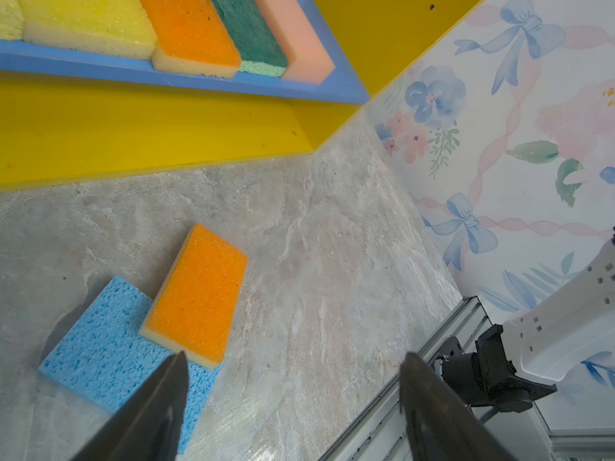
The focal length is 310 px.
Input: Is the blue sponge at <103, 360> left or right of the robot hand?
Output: It's left for the blue sponge at <103, 360>.
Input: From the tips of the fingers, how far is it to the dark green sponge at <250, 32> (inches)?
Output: Approximately 10.9 in.
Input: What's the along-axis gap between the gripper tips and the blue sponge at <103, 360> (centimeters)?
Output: Approx. 9.5 cm.
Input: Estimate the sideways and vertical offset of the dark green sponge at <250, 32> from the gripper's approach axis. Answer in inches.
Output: You'd move 1.4 in left and 3.3 in up.
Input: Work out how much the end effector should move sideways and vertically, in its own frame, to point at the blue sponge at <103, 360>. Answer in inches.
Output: The gripper should go 5.6 in left and 4.8 in down.
